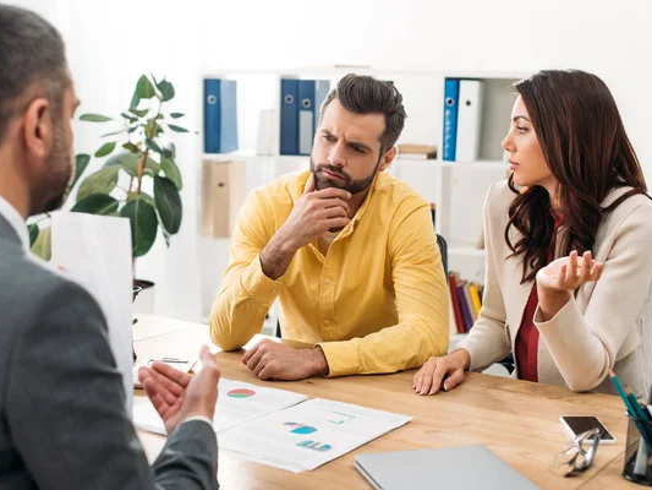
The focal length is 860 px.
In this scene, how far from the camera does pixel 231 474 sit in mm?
1250

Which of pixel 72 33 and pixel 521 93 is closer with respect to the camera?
pixel 521 93

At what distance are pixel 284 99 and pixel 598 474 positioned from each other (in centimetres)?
266

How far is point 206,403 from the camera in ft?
3.76

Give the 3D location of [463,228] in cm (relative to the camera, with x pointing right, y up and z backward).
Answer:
(62, 8, -391)

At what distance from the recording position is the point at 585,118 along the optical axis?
1934mm

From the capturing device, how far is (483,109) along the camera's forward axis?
363 cm

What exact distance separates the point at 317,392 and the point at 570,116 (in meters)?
0.86

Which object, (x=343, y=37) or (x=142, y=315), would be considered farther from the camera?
(x=343, y=37)

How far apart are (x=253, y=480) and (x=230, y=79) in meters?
3.02

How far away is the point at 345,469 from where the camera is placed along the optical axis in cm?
127

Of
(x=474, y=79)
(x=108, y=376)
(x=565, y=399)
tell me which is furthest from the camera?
(x=474, y=79)

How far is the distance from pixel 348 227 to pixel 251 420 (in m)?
0.77

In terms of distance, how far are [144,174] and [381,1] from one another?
51.6 inches

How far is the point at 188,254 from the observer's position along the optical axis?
4163mm

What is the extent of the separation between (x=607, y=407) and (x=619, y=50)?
2360 millimetres

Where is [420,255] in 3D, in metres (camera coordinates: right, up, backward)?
(0.23, -0.03, -2.08)

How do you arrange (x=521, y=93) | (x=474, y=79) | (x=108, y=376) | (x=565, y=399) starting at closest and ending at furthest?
1. (x=108, y=376)
2. (x=565, y=399)
3. (x=521, y=93)
4. (x=474, y=79)

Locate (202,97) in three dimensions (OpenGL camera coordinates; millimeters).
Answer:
(-535, 639, -3733)

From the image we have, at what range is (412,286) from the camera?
79.4 inches

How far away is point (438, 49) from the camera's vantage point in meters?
3.81

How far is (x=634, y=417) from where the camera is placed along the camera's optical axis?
123 cm
